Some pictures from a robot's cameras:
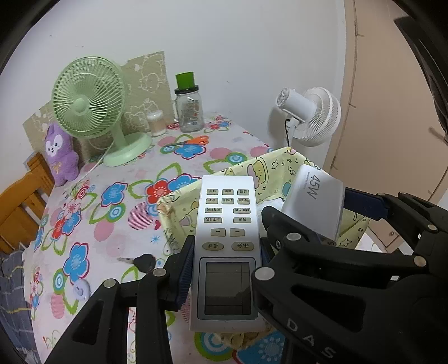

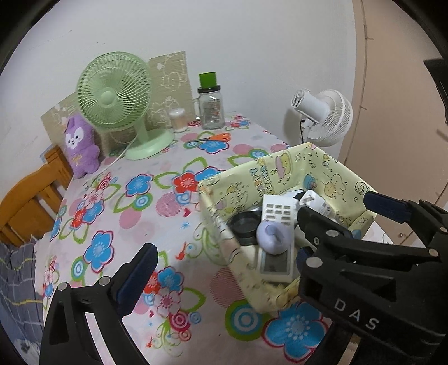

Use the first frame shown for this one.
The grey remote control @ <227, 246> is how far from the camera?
approximately 0.107 metres
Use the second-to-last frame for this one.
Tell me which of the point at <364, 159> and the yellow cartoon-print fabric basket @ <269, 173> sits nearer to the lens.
the yellow cartoon-print fabric basket @ <269, 173>
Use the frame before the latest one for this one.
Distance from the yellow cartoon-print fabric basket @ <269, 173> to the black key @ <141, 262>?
approximately 0.228 metres
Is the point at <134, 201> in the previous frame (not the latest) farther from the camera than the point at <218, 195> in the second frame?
yep
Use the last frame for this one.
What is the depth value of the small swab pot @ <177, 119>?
approximately 0.521 metres
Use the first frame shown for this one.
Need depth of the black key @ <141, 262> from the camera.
approximately 0.222 metres
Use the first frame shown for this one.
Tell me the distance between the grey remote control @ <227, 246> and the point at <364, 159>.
approximately 1.183 metres
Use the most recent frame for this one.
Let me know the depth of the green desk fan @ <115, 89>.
approximately 0.270 metres
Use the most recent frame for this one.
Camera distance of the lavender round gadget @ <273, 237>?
approximately 0.189 metres
